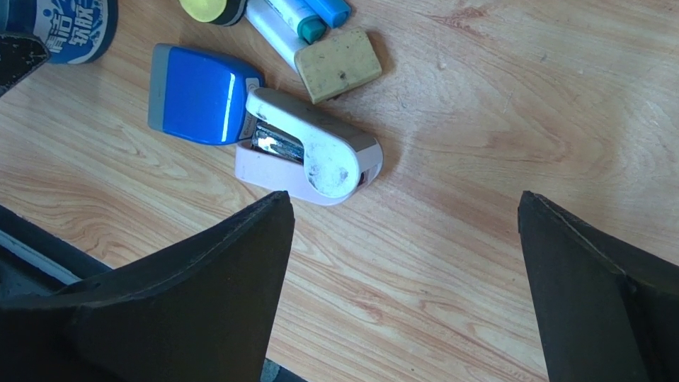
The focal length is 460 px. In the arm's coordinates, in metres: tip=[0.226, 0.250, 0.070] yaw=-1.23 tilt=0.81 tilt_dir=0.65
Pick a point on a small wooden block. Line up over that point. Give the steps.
Small wooden block: at (337, 63)
Where the gripper would land: (444, 176)
Gap right in the image ≈ -0.040 m
Gap up in the image ≈ 0.049 m
Image right, in the arm's axes = (cos(yaw), sin(yaw)) = (cos(-1.23), sin(-1.23)) = (0.334, -0.942)
Image up, in the arm's axes = (-sin(yaw), cos(yaw)) = (0.942, 0.334)
Move = gap right * image right + gap up * image up = -0.040 * (0.334, -0.942) + 0.049 * (0.942, 0.334) = (0.033, 0.054) m
Target = tip + move = (0.226, 0.250) + (0.033, 0.054) = (0.259, 0.304) m
Length of the move = sqrt(0.033^2 + 0.054^2) = 0.063 m
Already lined up (within 0.02 m)? 0.063 >= 0.02, so no
